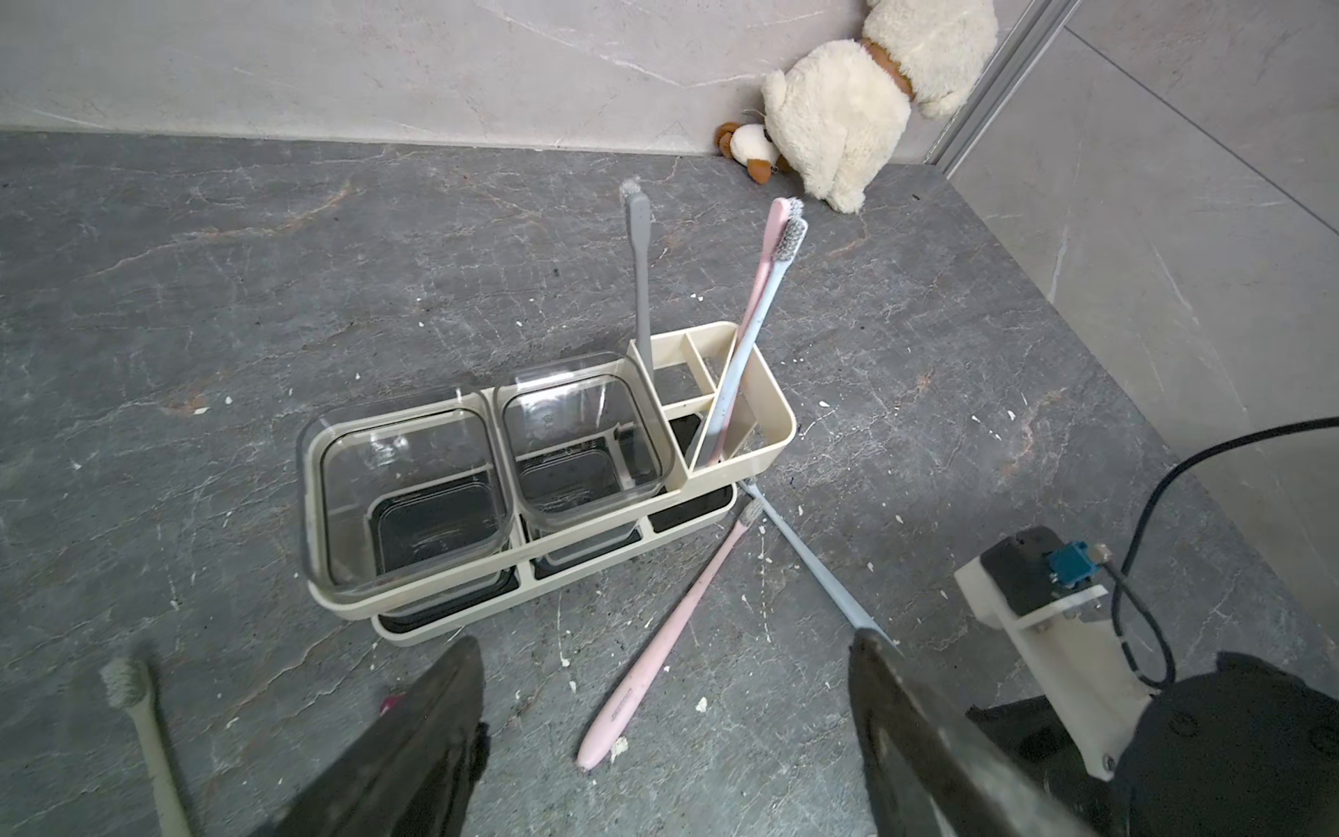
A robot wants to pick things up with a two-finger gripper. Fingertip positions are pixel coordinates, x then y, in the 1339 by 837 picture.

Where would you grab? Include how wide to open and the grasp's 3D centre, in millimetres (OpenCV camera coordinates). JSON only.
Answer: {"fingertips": [[486, 382], [605, 449]], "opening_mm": 78, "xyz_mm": [-70, 8, 267]}

